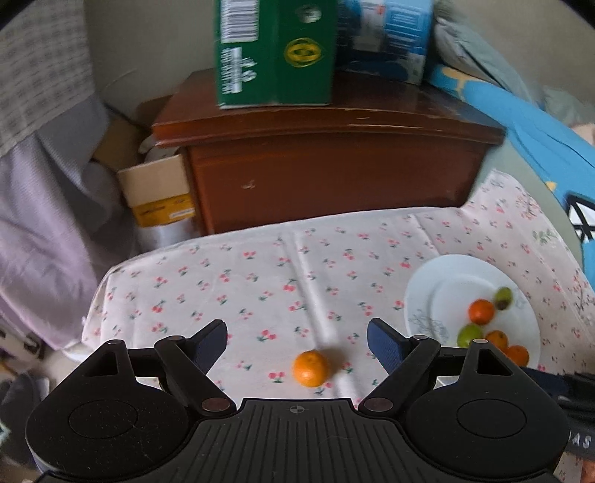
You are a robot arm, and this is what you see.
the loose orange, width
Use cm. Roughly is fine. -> 3 centimetres
